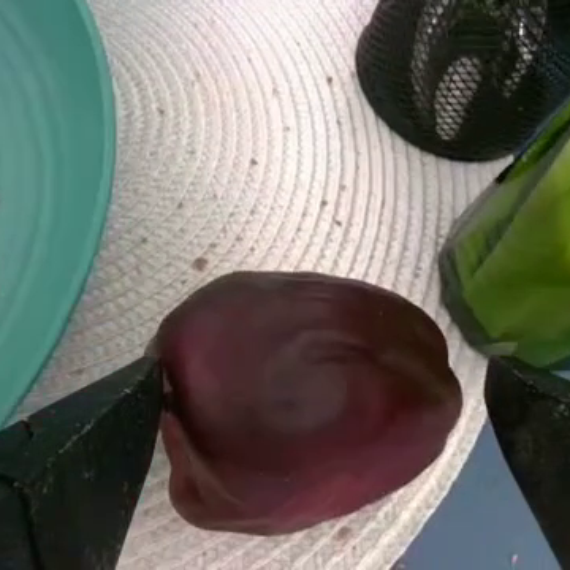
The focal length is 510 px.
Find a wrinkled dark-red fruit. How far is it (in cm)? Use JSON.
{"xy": [306, 398], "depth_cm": 9.9}
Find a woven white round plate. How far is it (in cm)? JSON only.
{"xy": [241, 159], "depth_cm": 18.3}
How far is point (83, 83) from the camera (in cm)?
14.3
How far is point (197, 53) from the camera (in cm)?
19.5
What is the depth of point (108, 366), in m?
0.151
